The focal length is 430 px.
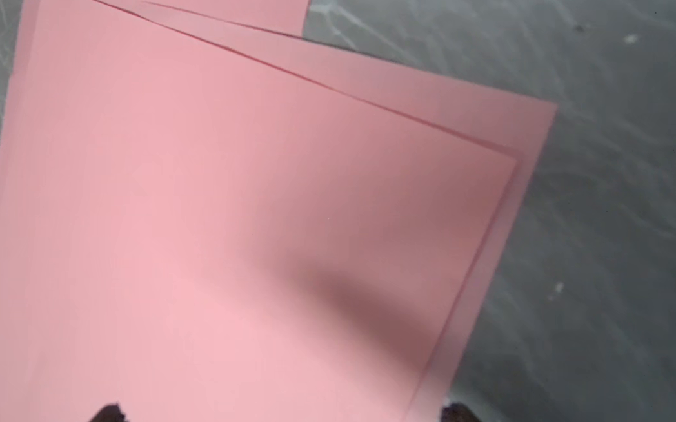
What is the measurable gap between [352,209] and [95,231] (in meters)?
0.119

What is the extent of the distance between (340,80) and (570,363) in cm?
8.7

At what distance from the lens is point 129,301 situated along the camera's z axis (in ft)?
0.552

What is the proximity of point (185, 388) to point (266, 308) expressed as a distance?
4.9cm

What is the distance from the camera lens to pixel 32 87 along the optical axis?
191 millimetres

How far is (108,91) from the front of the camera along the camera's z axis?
0.551 feet

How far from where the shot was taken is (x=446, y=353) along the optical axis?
0.389 ft

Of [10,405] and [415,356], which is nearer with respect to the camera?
[415,356]

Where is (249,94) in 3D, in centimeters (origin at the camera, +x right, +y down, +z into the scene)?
(-3.0, -3.6, 13.9)

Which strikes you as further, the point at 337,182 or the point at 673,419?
the point at 337,182

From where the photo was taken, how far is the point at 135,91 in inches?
6.36

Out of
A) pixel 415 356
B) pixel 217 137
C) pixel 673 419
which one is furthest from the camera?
pixel 217 137

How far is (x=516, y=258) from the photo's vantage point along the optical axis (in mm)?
111

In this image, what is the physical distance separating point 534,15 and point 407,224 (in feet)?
0.182

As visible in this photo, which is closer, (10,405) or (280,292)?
(280,292)

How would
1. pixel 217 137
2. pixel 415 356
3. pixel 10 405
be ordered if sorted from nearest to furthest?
pixel 415 356 < pixel 217 137 < pixel 10 405

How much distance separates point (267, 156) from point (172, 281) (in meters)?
0.060

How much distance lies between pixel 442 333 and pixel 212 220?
0.081 metres

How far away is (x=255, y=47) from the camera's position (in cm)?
13.7

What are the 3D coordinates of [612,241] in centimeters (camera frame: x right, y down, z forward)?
(5.8, 0.6, 10.3)

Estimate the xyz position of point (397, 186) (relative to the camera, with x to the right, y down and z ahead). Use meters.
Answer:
(0.015, -0.007, 0.121)

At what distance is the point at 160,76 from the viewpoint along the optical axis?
155 millimetres

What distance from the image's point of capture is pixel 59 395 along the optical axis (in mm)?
192
